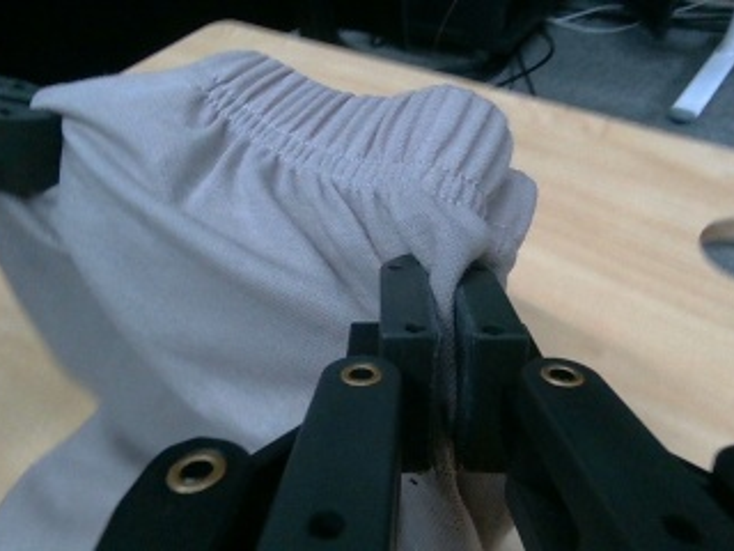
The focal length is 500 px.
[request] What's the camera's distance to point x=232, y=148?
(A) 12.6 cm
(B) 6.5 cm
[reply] A
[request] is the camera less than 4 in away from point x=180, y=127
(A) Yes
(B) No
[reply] B
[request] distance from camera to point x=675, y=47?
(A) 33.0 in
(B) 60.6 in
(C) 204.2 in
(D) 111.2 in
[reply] B
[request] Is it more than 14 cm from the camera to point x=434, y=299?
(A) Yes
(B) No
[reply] B
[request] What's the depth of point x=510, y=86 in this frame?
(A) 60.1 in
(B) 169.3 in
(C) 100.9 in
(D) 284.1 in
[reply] A
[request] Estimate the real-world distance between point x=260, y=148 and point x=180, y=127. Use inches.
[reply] 0.8 in
